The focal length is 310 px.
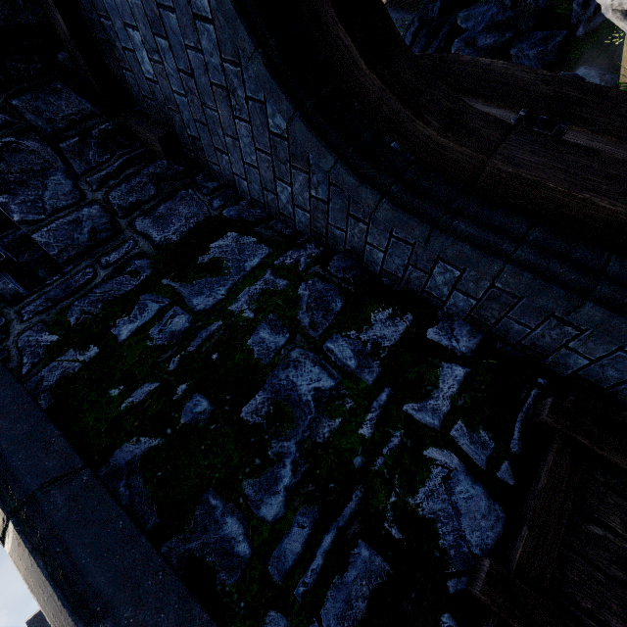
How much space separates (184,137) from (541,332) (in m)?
3.44

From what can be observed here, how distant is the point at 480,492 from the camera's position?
1.79m

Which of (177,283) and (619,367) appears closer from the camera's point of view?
(619,367)

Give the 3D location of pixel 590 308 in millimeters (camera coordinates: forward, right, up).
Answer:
(1426, 1259, 25)

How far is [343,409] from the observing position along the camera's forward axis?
6.72 ft

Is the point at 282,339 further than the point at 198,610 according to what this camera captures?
Yes

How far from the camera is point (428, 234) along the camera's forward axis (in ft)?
5.59

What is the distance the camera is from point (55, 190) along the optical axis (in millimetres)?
2742

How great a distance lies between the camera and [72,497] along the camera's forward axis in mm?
1653

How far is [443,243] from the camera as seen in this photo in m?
1.68

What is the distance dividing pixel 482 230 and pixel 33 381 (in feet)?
9.84

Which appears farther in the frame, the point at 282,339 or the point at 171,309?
the point at 171,309

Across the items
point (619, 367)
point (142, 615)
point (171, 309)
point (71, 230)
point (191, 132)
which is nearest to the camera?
point (142, 615)

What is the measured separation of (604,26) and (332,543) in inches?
874

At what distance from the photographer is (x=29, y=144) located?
2.71 metres

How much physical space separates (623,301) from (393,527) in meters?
1.57

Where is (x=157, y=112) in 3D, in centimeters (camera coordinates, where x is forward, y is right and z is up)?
(304, -152, 195)

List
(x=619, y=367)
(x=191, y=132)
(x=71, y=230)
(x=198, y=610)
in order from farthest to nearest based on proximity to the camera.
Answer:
1. (x=191, y=132)
2. (x=71, y=230)
3. (x=619, y=367)
4. (x=198, y=610)

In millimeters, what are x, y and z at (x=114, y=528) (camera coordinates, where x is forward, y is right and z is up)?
(1614, -1027, -1107)

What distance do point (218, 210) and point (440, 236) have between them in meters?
2.18

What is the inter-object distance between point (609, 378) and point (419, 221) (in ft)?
5.11

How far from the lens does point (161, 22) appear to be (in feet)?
7.27

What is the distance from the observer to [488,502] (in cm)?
177
